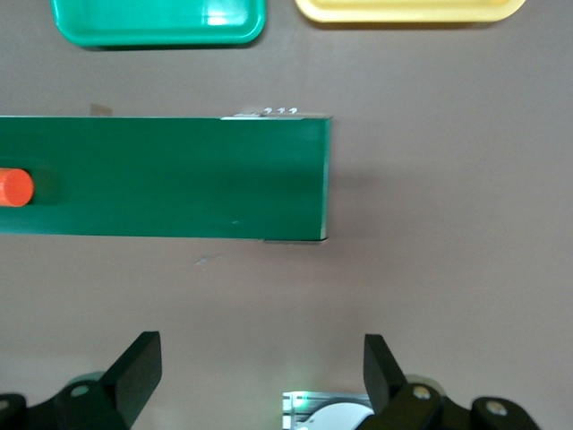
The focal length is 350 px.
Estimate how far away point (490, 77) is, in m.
0.435
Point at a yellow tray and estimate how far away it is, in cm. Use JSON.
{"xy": [359, 13], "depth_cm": 40.2}
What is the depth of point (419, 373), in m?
0.586
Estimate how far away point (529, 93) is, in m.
0.439
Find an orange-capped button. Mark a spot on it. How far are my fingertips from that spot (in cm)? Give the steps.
Where the fingertips would meet: at (265, 342), depth ≈ 16.4 cm
Orange-capped button: at (16, 184), depth ≈ 40.5 cm
Forward = object depth - fingertip depth = 40.5 - 16.4 = 24.1 cm
Right of the fingertips ≈ -31.1 cm
Down from the fingertips ≈ -9.8 cm
Distance = √(forward² + right² + down²) = √(24.1² + (-31.1)² + (-9.8)²) = 40.5 cm
